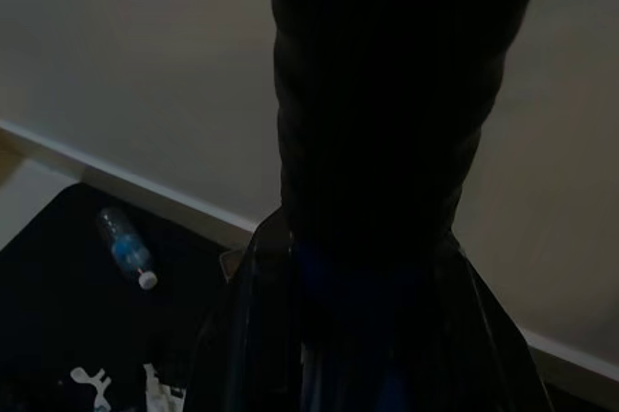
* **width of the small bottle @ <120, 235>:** 5.5 cm.
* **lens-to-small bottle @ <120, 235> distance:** 99.4 cm.
